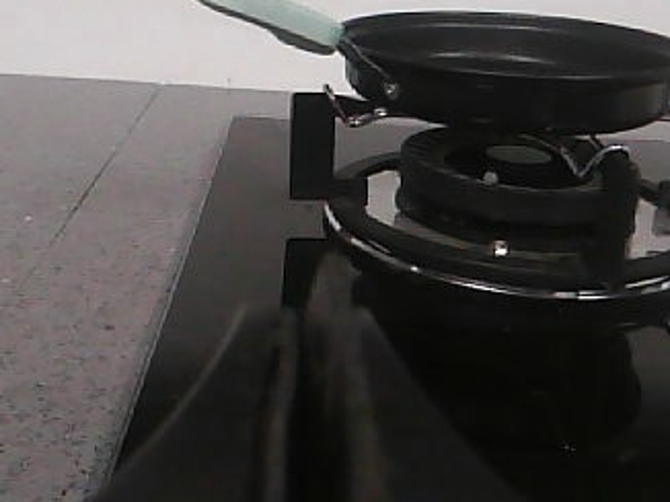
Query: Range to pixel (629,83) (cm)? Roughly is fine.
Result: Approximately 38 centimetres.
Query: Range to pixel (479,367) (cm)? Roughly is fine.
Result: Approximately 35 centimetres.
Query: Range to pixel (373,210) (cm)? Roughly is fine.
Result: Approximately 46 centimetres.
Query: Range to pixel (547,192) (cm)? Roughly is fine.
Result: Approximately 42 centimetres.
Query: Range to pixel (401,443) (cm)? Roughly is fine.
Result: Approximately 9 centimetres.
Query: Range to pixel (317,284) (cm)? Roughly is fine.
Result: Approximately 41 centimetres.
